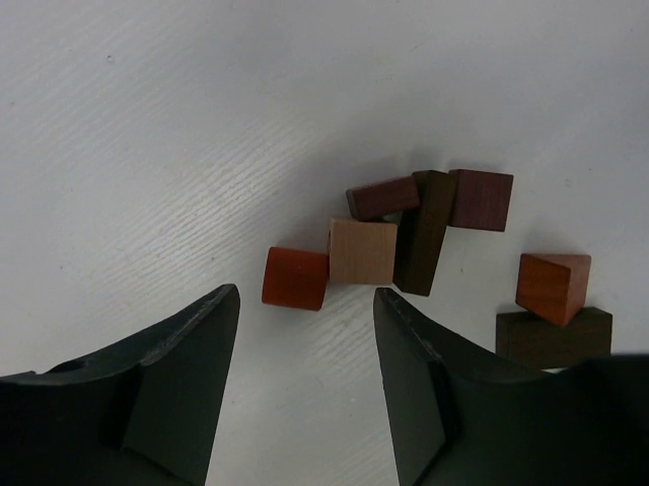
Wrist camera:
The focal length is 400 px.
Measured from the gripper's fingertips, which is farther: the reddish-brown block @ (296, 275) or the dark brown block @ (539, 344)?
dark brown block
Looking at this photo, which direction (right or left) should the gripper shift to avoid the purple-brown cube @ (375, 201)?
left
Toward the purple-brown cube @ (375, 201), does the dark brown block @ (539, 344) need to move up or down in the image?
up
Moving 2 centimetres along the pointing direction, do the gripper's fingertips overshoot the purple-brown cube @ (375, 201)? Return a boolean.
False
